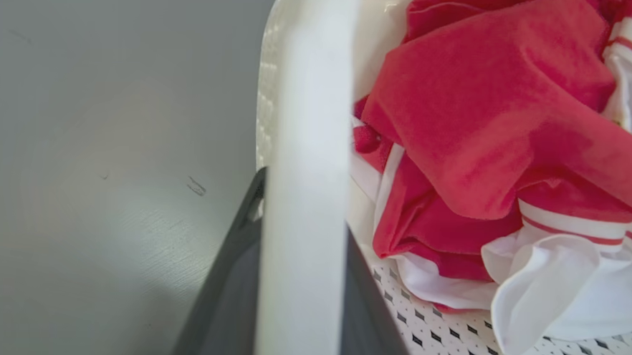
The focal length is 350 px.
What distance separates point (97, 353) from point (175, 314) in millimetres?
90

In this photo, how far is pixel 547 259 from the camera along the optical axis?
18.1 cm

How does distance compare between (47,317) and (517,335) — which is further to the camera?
(47,317)

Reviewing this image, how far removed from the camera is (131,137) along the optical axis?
30.1 cm

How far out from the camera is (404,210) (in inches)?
8.26

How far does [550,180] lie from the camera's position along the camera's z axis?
18.2 cm

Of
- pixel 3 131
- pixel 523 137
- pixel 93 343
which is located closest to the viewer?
pixel 523 137

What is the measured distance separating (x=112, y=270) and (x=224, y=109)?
0.628 feet

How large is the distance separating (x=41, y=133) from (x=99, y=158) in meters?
0.051

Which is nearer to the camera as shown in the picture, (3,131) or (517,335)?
(517,335)

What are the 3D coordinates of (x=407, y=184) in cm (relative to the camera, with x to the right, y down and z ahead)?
(5.0, 0.3, 20.1)

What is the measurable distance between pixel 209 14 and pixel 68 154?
0.584 ft

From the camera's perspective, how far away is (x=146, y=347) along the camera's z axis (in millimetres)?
352

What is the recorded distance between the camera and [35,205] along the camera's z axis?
0.286 meters

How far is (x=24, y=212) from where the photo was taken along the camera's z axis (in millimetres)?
284

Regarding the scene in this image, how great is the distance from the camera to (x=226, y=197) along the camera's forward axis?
339 mm

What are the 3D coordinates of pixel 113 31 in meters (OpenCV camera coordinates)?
(-0.172, -0.125, 0.272)

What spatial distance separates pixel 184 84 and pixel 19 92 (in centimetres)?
13.7

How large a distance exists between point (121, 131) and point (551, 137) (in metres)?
0.311

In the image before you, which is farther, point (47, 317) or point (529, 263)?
point (47, 317)

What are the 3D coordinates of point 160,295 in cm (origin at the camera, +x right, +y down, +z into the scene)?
(-15.6, 11.9, 34.1)

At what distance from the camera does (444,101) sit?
16.0cm

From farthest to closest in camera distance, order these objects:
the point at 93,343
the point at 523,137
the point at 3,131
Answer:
the point at 93,343 > the point at 3,131 > the point at 523,137
